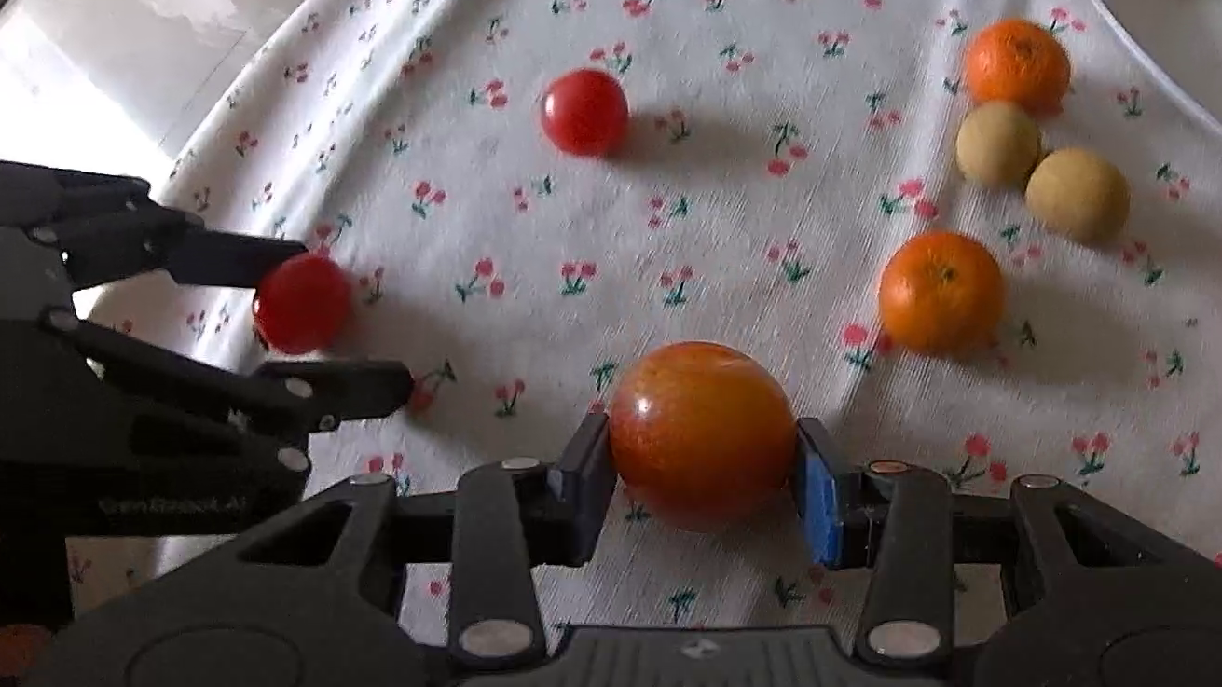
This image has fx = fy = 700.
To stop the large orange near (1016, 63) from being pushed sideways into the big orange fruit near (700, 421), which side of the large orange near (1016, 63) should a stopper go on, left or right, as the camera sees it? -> left
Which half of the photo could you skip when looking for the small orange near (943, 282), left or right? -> left
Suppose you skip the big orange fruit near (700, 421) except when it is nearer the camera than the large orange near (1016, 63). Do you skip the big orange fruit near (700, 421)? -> no
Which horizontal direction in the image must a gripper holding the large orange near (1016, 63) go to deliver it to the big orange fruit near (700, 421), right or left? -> left
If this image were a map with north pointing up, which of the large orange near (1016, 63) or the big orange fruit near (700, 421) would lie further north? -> the large orange
